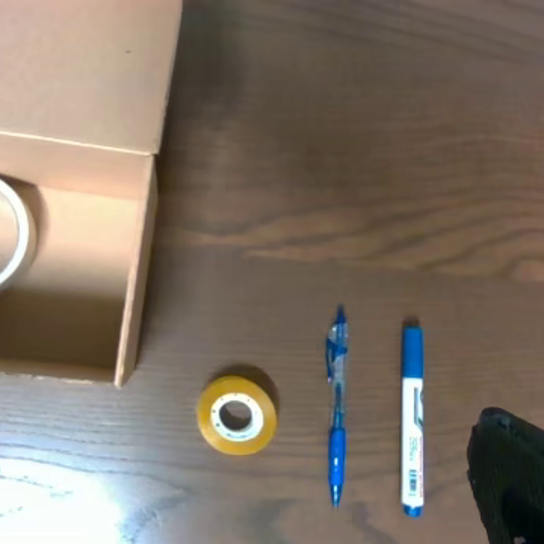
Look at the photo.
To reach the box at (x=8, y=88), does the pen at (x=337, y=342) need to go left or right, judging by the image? left
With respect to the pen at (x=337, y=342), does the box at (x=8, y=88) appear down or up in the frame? up
